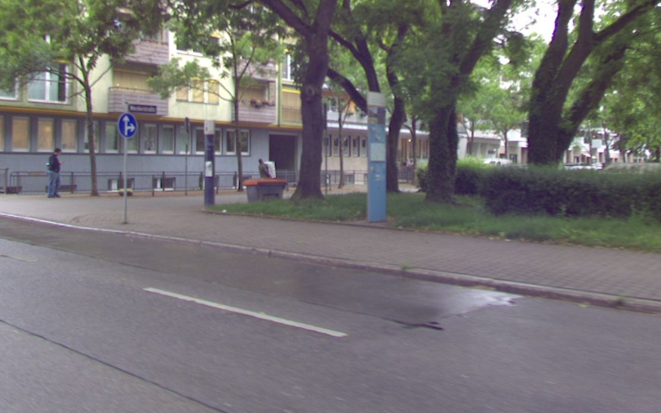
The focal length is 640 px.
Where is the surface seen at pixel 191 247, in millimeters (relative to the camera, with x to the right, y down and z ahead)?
(-2578, 726, 11958)

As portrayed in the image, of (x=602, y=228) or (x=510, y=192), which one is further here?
(x=510, y=192)

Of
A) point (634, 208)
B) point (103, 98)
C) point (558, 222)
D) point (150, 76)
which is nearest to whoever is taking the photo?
point (558, 222)

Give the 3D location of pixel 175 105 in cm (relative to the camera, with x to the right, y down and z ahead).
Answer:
(-926, -585, 3773)

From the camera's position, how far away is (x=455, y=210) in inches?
575

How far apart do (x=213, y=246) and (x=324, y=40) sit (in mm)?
8081

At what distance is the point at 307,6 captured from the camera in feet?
77.6

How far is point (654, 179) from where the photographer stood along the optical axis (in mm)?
12700

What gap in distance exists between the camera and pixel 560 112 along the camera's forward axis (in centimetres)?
1873

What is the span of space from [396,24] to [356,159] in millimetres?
32792

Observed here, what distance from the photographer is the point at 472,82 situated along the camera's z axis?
47.2 ft

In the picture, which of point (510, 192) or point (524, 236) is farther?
point (510, 192)

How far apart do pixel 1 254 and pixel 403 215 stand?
8.30 metres

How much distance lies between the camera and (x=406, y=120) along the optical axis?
76.5 feet

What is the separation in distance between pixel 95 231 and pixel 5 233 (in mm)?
1845

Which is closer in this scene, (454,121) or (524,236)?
(524,236)

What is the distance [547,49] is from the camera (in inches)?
752

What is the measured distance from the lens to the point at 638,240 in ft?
34.5

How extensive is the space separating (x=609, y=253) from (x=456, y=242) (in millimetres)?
2456

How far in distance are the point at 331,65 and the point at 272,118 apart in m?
24.3

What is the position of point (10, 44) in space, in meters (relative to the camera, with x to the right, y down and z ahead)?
(-9.83, -4.83, 19.11)

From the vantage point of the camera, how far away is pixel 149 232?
45.0 ft

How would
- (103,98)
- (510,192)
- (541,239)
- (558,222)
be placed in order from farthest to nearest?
(103,98) > (510,192) > (558,222) > (541,239)
